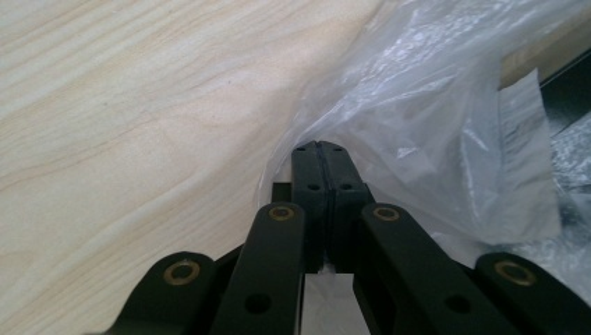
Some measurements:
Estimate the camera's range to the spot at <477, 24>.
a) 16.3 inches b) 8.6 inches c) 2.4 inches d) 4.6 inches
d
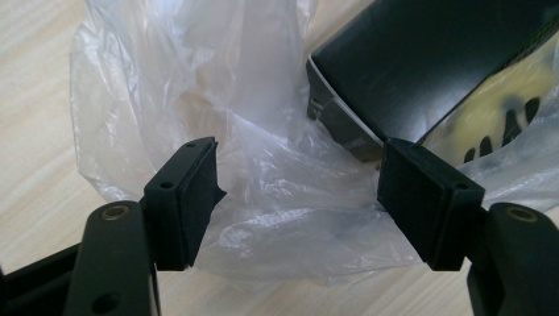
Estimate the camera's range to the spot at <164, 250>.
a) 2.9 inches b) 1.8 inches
a
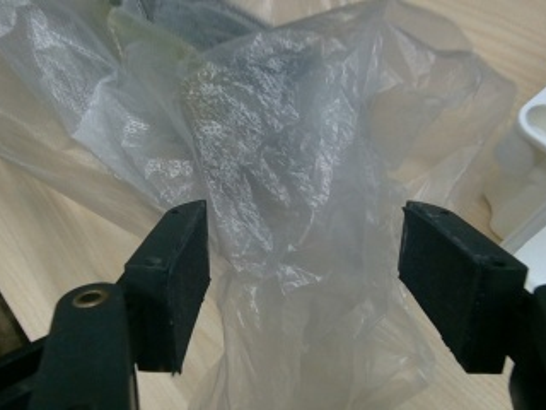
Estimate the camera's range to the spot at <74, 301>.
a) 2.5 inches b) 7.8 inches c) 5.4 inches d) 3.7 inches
a
